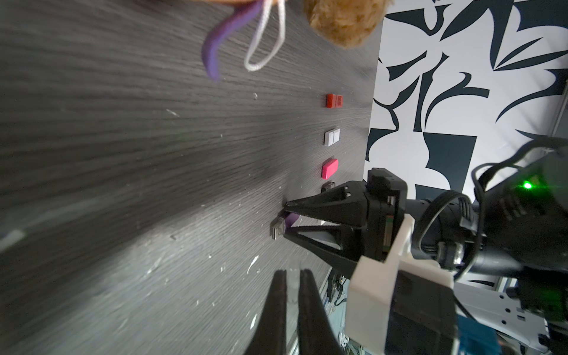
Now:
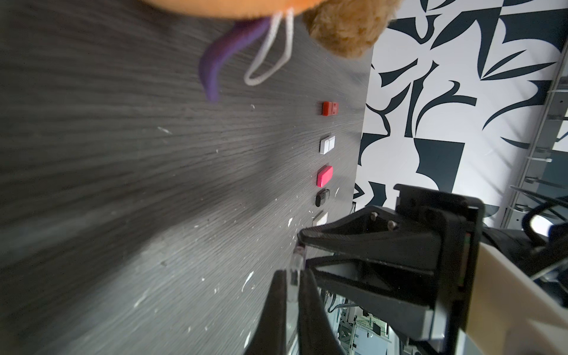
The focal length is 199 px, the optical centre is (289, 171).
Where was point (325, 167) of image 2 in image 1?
[330, 160]
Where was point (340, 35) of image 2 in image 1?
[339, 23]
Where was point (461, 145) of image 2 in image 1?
[473, 138]
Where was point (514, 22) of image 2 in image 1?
[530, 9]
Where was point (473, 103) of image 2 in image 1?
[485, 95]
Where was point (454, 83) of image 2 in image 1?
[465, 75]
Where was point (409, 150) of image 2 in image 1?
[418, 144]
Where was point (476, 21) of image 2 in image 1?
[488, 10]
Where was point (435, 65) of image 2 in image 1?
[445, 56]
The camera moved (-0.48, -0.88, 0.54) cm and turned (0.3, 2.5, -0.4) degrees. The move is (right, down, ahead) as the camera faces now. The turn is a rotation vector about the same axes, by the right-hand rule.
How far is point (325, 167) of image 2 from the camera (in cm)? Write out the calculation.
Same point in image 1: (330, 160)
Lens distortion: small
Without the rotation = (330, 160) rotated by (-0.3, -2.5, 0.4) degrees = (321, 161)
Disparity in y = 161 - 167 = -6 px, too small to triangulate
Estimated depth ≈ 31.8 cm
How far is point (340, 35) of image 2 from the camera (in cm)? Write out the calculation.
Same point in image 1: (339, 23)
Lens distortion: small, but non-square pixels can throw off triangulation
Estimated depth ≈ 12.8 cm
